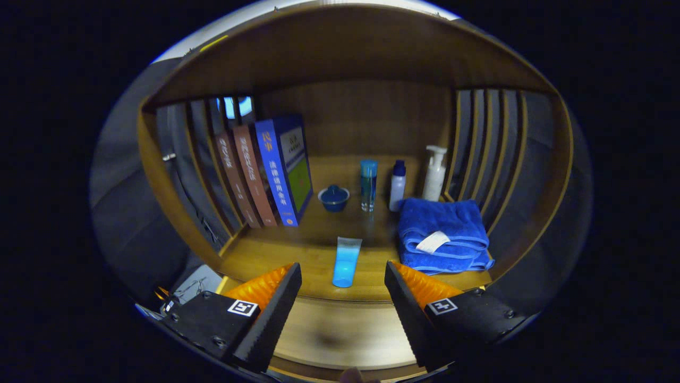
Report the depth value at the blue lidded bowl at [333, 198]. (in inches)
=> about 17.0 in
Please report the distance between the lens and the white pump bottle at [434, 174]. (in inches)
=> about 13.9 in
How far away does the light blue tube at [347, 261] sit from the point where this was shot, in inches?
=> about 10.9 in
